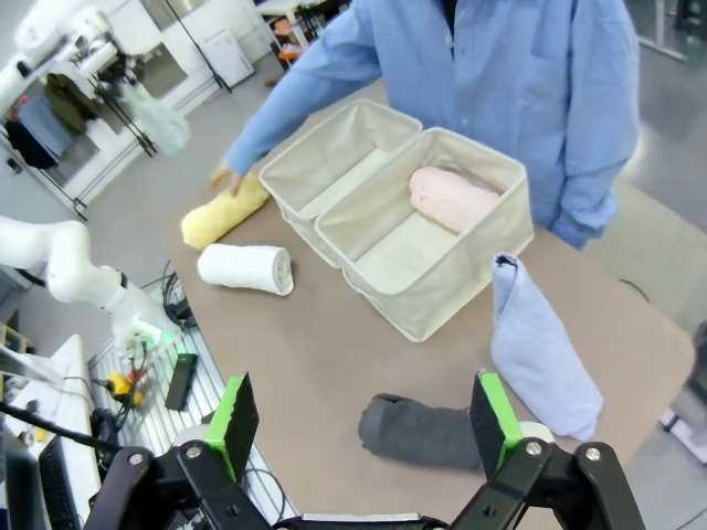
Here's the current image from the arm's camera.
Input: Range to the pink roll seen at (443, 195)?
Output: 640 millimetres.
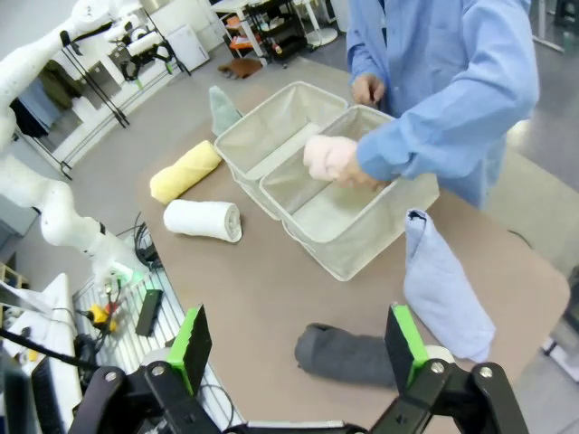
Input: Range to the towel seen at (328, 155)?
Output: 563 millimetres.
